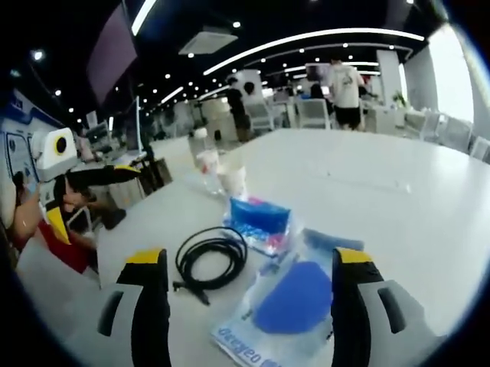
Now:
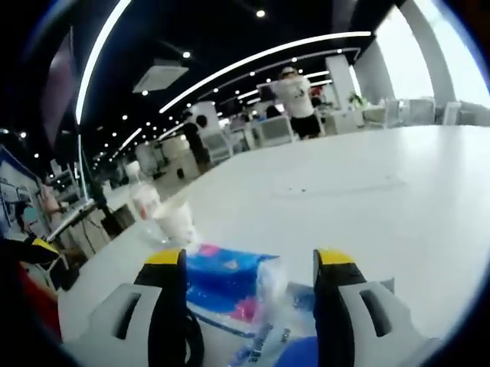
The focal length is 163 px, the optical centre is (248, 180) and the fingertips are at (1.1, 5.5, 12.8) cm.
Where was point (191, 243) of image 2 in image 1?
[242, 195]
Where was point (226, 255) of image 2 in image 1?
[267, 204]
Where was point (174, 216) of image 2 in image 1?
[233, 175]
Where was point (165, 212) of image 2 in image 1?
[226, 171]
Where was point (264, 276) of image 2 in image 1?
[290, 221]
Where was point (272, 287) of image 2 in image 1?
[293, 228]
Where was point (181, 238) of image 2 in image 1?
[235, 191]
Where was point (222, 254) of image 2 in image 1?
[264, 203]
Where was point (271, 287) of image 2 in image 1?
[293, 228]
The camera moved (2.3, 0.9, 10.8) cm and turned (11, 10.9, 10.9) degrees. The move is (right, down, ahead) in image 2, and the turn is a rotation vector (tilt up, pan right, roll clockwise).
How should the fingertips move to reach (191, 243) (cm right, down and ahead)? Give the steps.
Same point in image 1: (242, 195)
Lens distortion: too large to triangulate
Estimated depth: about 24.9 cm
Right of the camera: about -9.6 cm
Down from the camera: about 10.7 cm
Offset = (right, down, depth) - fingertips = (-9.6, 10.7, 24.9) - (1.1, 5.5, 12.8) = (-10.7, 5.2, 12.1) cm
Would the fingertips close on that exact spot? no
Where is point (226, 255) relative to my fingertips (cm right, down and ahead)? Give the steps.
Same point in image 1: (267, 204)
Lens distortion: too large to triangulate
Estimated depth: about 18.4 cm
Right of the camera: about -2.7 cm
Down from the camera: about 9.3 cm
Offset = (right, down, depth) - fingertips = (-2.7, 9.3, 18.4) - (1.1, 5.5, 12.8) = (-3.8, 3.8, 5.6) cm
Would the fingertips close on that exact spot? no
